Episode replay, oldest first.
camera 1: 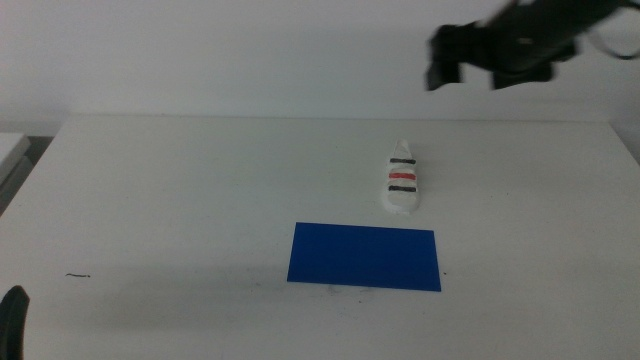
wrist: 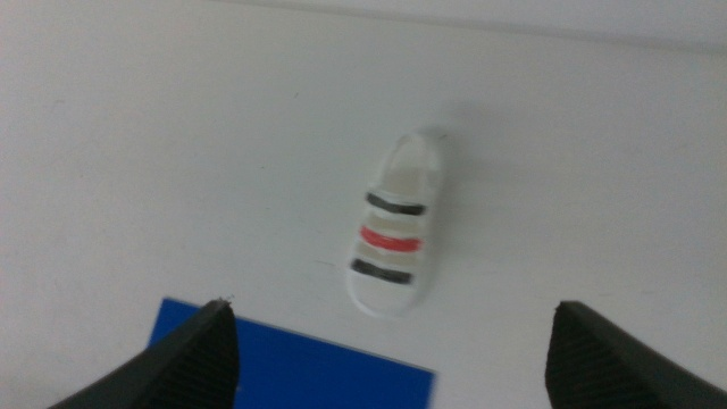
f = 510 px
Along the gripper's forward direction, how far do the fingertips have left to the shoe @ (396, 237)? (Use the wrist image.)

approximately 0.207 m

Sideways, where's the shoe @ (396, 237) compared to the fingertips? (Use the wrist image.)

0.014 m to the right

